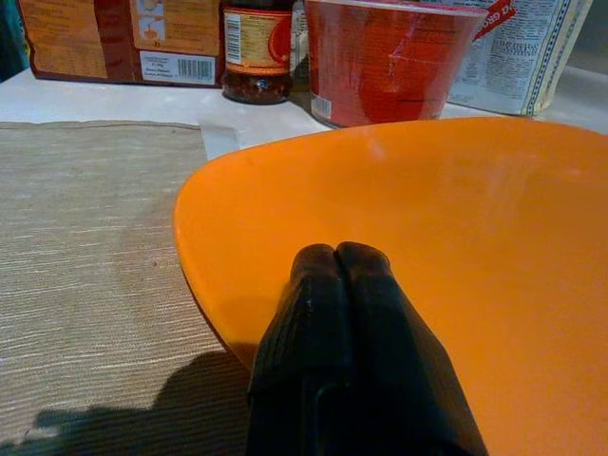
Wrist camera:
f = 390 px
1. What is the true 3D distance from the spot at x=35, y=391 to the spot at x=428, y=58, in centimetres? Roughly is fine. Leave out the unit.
26
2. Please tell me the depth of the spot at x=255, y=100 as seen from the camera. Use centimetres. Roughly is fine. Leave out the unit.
32
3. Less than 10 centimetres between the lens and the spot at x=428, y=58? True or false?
False.
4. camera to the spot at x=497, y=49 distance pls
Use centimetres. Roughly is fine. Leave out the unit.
34
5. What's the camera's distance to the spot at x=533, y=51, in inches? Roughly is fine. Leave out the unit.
13
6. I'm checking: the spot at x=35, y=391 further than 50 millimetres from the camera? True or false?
True.
